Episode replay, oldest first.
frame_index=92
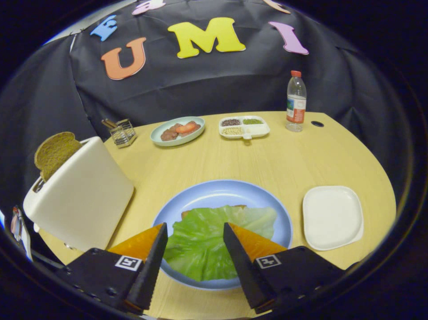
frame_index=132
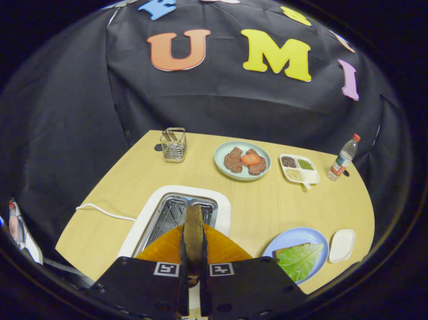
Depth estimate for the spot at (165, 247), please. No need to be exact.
3 inches
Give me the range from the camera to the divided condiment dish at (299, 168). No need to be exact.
19 inches
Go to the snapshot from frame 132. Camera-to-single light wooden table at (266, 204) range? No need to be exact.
14 inches
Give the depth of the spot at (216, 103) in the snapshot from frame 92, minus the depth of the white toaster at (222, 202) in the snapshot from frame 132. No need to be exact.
20 inches
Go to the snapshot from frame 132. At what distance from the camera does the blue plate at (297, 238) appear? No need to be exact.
10 inches
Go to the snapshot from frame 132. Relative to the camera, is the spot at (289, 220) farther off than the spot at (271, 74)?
No
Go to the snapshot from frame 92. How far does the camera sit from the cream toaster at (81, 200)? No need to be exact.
5 inches
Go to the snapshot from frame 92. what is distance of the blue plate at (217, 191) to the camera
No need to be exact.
10 inches
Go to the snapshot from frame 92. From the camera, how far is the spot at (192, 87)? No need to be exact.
26 inches
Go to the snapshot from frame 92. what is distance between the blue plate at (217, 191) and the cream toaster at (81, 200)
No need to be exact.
9 inches
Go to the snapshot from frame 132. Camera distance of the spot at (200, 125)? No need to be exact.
30 inches
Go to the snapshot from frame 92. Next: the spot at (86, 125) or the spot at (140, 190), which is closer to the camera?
The spot at (140, 190)
